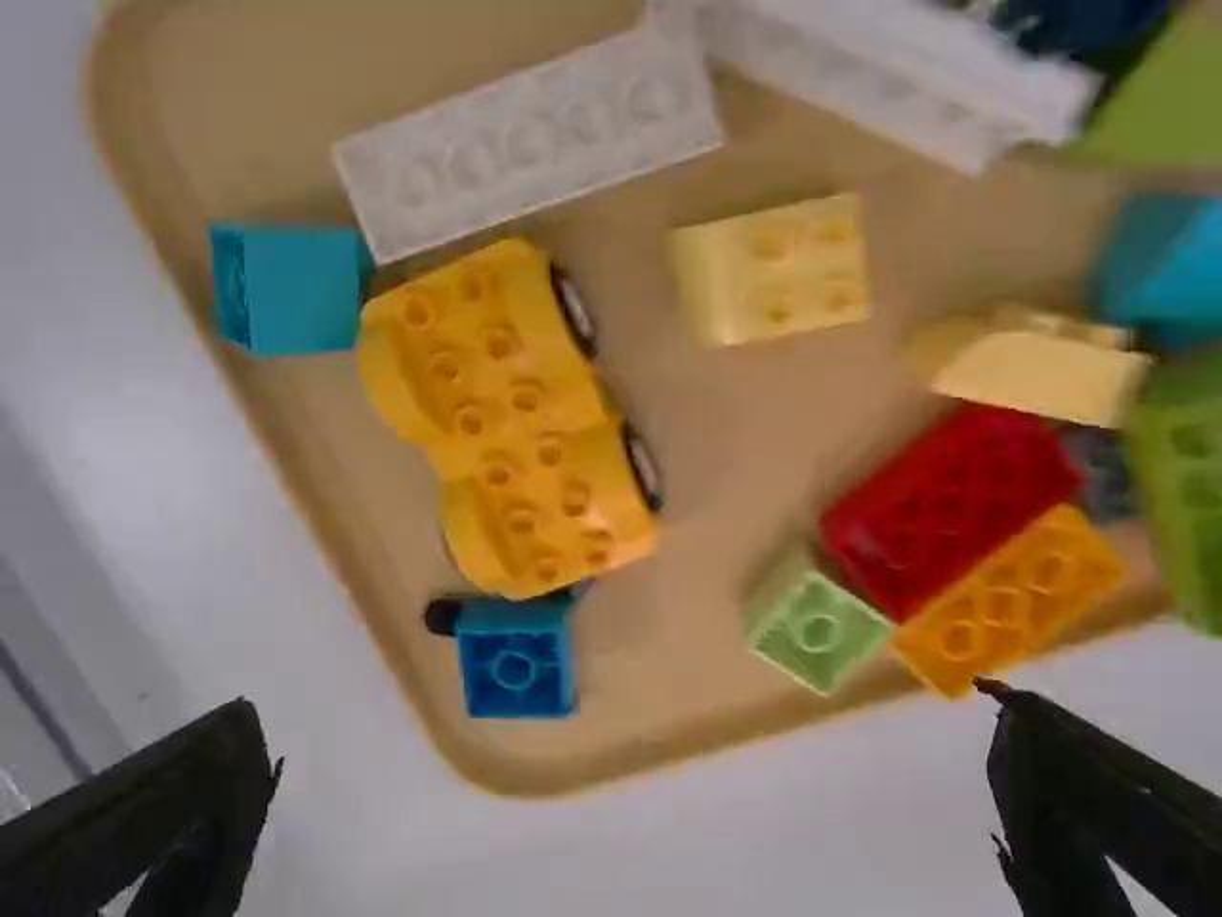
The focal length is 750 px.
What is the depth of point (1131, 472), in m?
0.20
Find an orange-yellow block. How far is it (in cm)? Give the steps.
Pixel: (1011, 600)
Opposite edges: (917, 678), (1103, 538)
Apparent span = √((1103 - 917)² + (678 - 538)²) = 233 px
Actual span ≈ 6.5 cm
Distance = focal length · actual span / apparent span = 750 · 6.5 / 233 = 20.9 cm
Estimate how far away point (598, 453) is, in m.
0.20
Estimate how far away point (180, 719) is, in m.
0.27
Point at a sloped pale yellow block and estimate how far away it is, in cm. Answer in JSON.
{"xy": [1033, 371], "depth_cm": 18.2}
